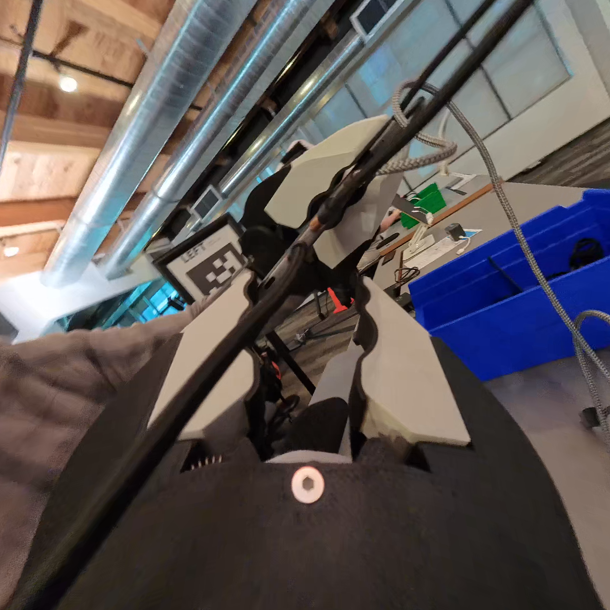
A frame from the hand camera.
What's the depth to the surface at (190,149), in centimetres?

325.4 centimetres

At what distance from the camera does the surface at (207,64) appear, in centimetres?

235.3 centimetres

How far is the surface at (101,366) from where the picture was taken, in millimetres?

349 millimetres

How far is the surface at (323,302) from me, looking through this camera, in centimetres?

470.9 centimetres

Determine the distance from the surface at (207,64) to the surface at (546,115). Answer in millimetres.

4380 millimetres

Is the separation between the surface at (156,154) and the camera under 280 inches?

Yes

